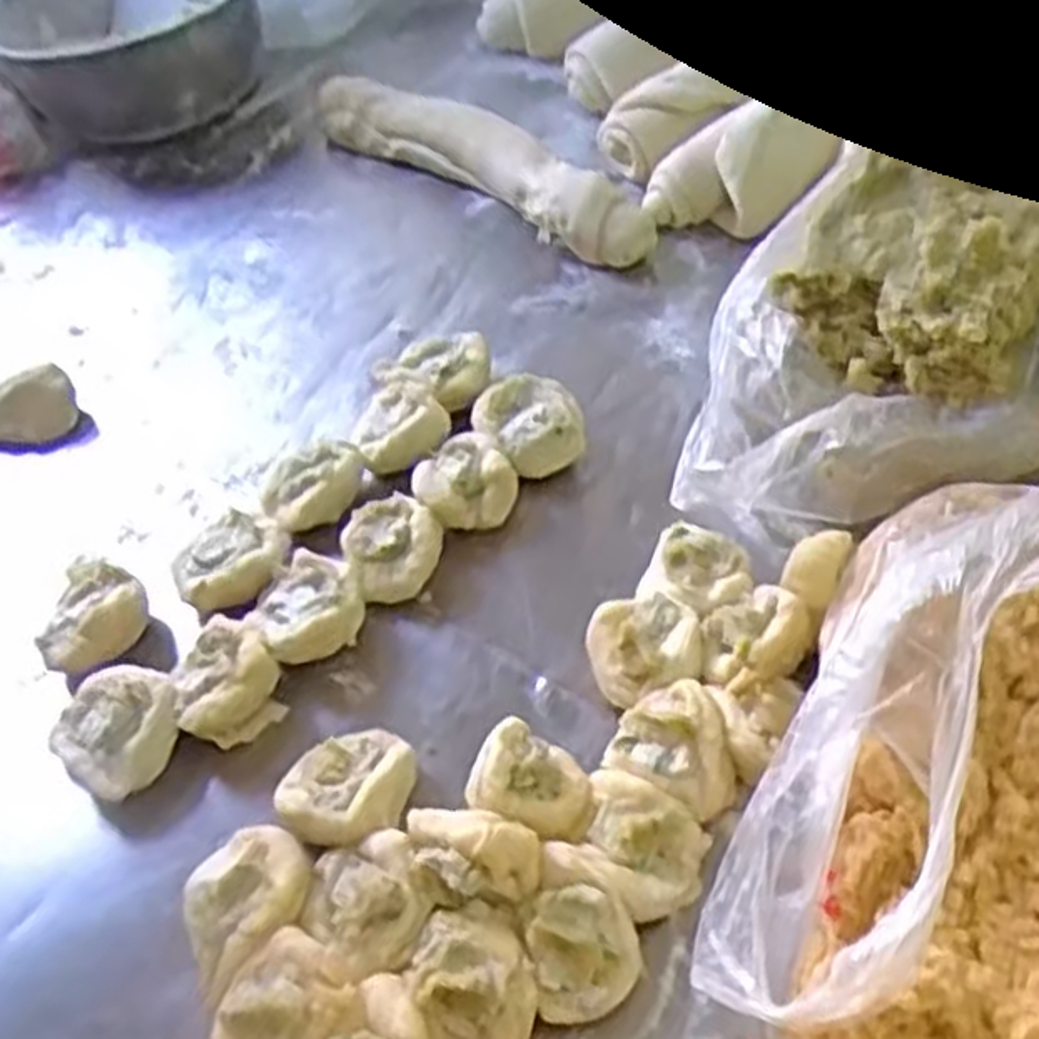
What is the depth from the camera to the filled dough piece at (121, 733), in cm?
45.5
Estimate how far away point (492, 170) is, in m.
0.685
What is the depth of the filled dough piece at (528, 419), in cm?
56.0
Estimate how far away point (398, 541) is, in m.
0.497
